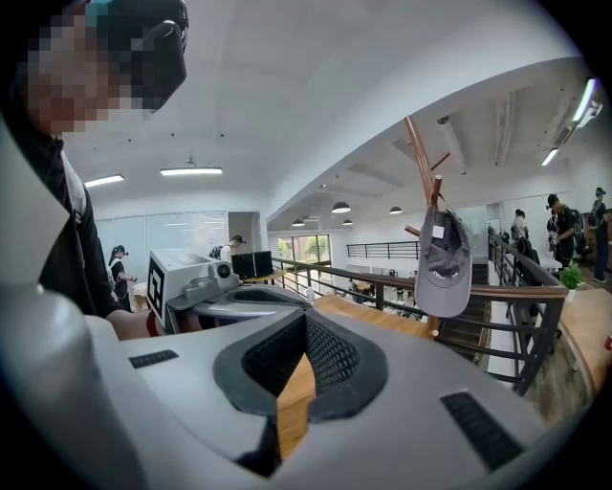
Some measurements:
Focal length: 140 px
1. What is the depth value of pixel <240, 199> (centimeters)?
Approximately 357.4 cm
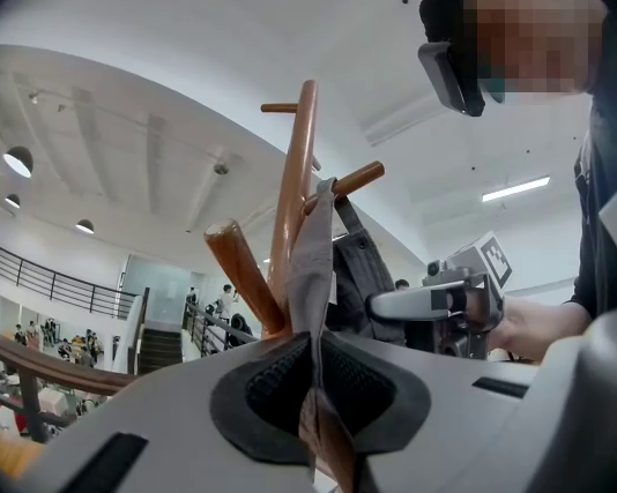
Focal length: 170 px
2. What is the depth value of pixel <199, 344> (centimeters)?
Approximately 291.6 cm
